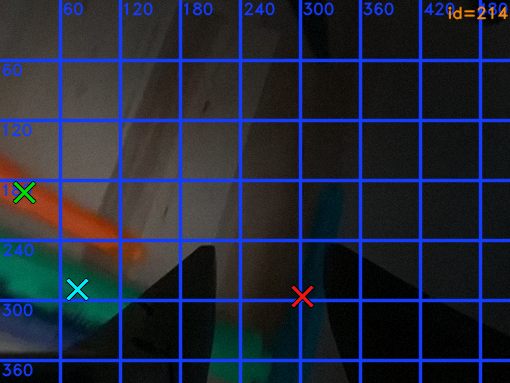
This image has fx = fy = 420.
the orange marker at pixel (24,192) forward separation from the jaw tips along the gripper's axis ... 1.6 inches
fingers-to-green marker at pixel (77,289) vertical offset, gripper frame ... Down: 0.9 inches
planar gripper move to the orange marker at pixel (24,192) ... Left: 3.3 inches, then up: 0.1 inches
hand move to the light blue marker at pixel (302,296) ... Right: 0.5 inches, then down: 1.3 inches, then forward: 1.2 inches
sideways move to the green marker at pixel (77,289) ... Left: 2.4 inches
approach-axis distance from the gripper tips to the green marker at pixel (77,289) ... 0.8 inches
